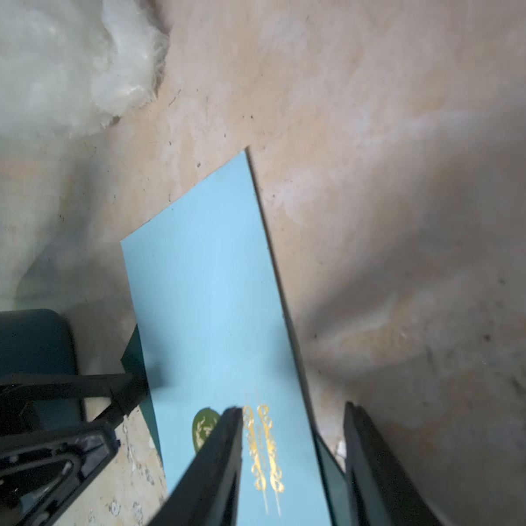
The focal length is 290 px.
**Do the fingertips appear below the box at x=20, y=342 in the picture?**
yes

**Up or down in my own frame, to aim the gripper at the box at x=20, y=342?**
down

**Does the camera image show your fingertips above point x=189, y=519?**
yes

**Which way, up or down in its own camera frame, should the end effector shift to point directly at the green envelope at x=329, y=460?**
down

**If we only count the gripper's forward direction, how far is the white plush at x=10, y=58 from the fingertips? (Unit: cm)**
~9.5 centimeters

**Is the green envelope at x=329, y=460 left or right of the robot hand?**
right

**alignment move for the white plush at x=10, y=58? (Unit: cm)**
left 12.7 centimeters, then up 10.3 centimeters

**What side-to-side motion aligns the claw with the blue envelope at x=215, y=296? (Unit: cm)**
left 3.3 centimeters

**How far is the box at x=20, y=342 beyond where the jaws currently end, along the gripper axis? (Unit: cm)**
~10.4 centimeters

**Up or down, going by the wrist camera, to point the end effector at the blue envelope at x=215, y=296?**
up

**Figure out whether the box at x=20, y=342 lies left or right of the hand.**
left

